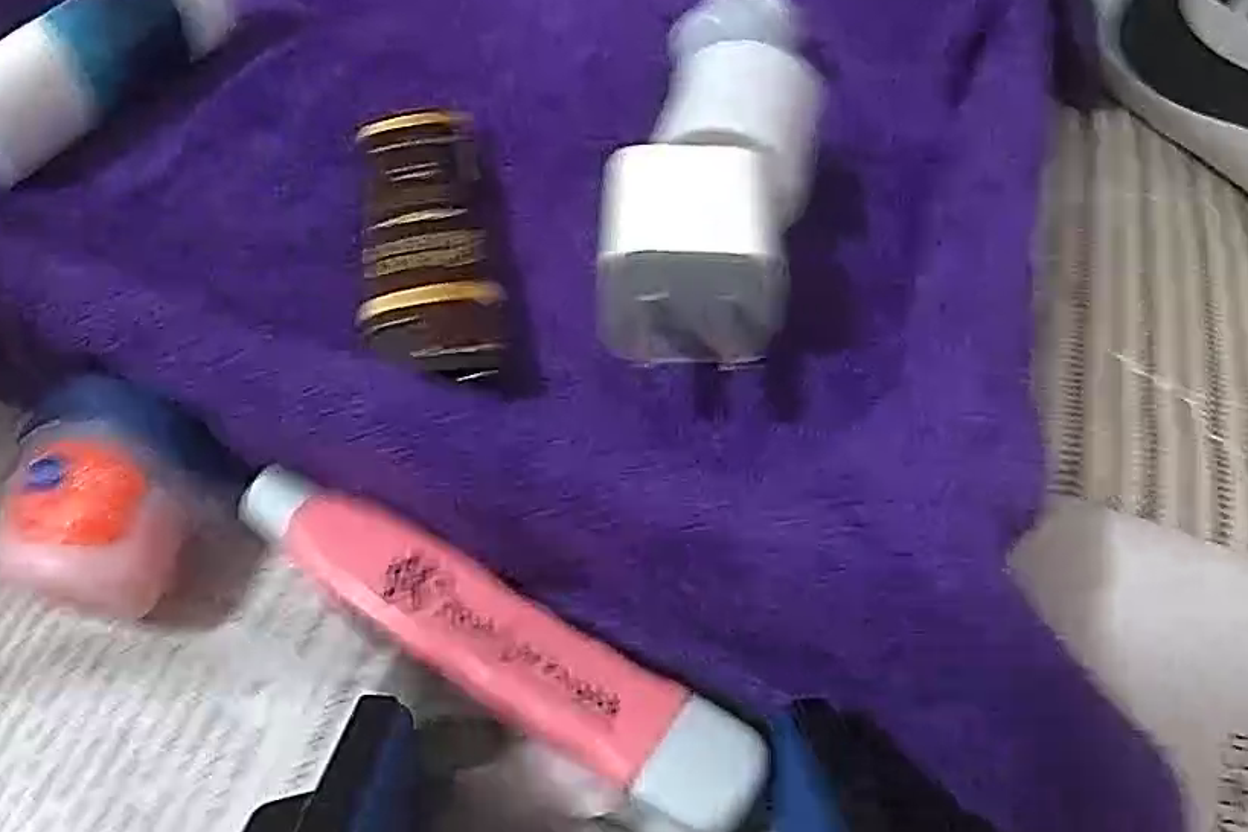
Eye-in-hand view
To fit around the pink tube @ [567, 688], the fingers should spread 0.6 inches.
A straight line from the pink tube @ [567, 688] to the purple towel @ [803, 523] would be 1.6 inches long.
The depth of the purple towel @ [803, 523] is 4.0 inches.
